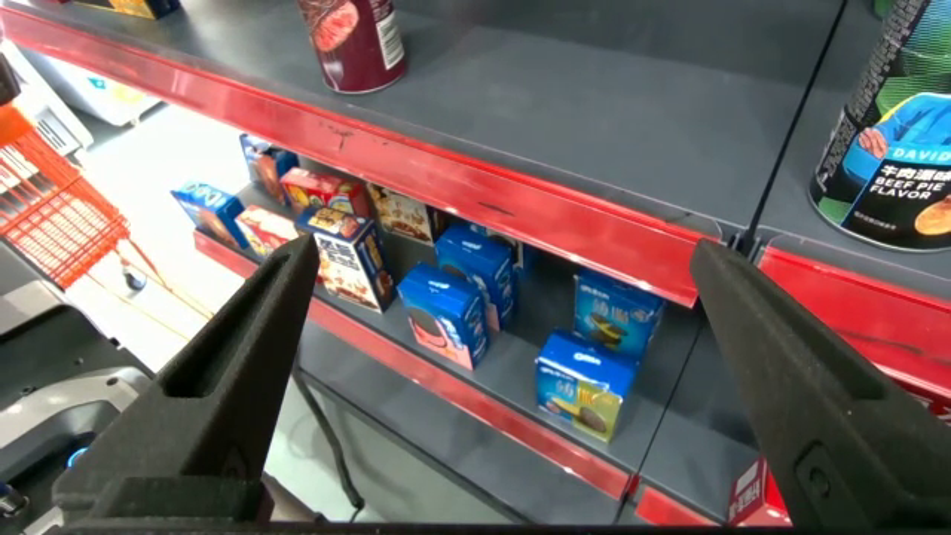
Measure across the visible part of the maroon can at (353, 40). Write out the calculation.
Physical span ≈ 5.9 cm
Opposite edges: (317, 50), (397, 30)
Apparent span = √((397 - 317)² + (50 - 30)²) = 82 px
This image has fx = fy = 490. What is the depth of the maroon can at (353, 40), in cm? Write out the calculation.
Depth = focal length × physical span / apparent span = 490 × 5.9 / 82 = 35.3 cm
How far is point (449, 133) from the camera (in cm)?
32.3
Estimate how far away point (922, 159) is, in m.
0.202
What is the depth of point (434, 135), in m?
0.326
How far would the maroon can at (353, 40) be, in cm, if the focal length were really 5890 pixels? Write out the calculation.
Depth = focal length × physical span / apparent span = 5890 × 5.9 / 82 = 423.8 cm
